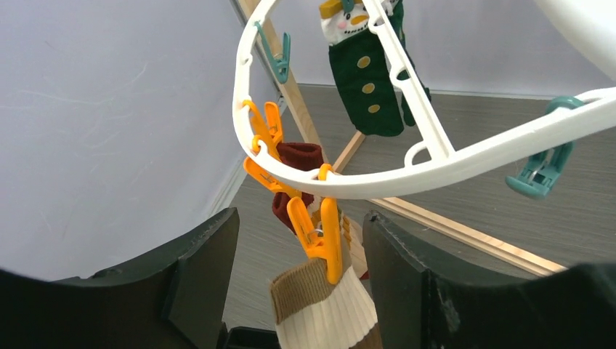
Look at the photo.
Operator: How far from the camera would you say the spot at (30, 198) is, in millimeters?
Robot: 473
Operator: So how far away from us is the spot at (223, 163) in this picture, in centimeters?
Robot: 80.5
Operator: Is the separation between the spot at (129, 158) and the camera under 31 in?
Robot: Yep.
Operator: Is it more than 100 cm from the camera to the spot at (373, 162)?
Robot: Nope.
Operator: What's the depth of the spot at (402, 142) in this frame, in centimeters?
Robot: 67.0
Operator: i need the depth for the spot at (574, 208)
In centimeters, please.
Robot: 49.6
